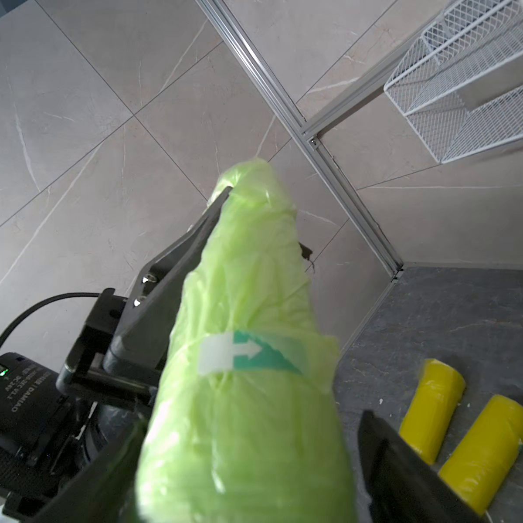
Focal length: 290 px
Query: distance from fingertips to the lime green crinkly plastic roll seen at <248, 325>?
Result: approx. 3.9 cm
Query: whats the distance gripper tips -> the yellow roll seen at <475, 469>
Result: approx. 40.1 cm
